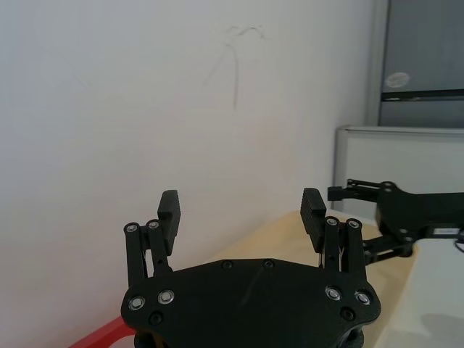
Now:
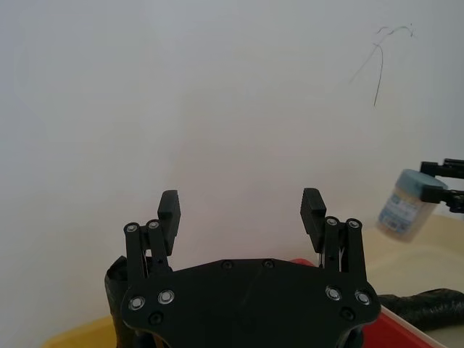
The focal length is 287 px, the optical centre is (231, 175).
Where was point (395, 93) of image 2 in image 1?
[254, 96]
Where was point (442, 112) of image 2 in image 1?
[300, 112]
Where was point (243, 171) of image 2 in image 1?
[79, 197]
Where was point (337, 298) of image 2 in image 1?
on the gripper
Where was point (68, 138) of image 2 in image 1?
out of view
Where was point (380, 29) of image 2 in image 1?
[230, 28]
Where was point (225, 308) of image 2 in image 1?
on the gripper
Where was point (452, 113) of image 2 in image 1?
[309, 113]
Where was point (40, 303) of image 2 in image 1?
out of view
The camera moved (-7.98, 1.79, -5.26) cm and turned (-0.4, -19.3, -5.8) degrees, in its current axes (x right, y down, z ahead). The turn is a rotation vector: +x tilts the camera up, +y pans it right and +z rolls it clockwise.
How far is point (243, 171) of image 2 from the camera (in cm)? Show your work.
Same point in image 1: (79, 197)
Lens distortion: small
With the camera's turn undone = (79, 197) rotated by (0.4, 19.3, 5.8) degrees = (186, 183)
Disparity in x = 186 − 243 = -57 px
Pixels from centre = 186 − 231 = -45 px
Depth = (focal length × move right − pixels from centre × move ahead) ÷ disparity = (287 × (-7.98) − (-45) × (-5.26)) ÷ (-57) = (-2290.26 − 236.7) ÷ (-57) = -2526.96 ÷ (-57) = 44.3 cm
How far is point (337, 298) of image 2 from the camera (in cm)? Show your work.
Same point in image 1: it moves with the camera, so can't triangulate
Depth ≈ 10.1 cm
